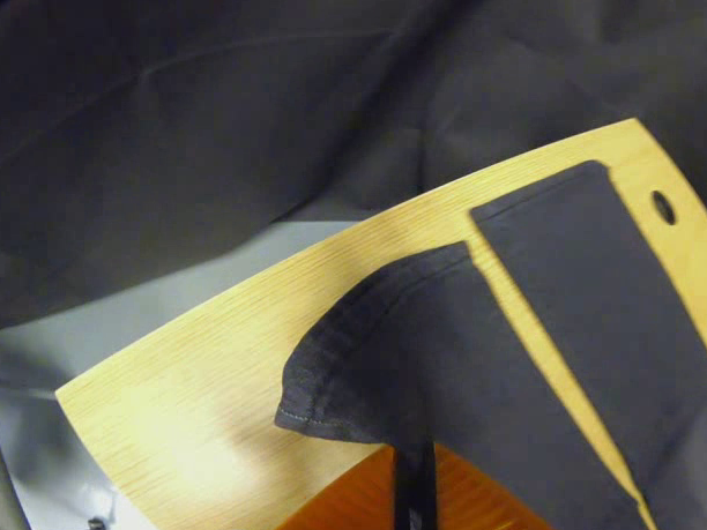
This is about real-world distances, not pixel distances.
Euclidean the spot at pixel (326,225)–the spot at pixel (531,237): 87 cm
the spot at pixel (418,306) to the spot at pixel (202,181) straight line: 67 cm
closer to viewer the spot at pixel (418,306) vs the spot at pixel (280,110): the spot at pixel (418,306)
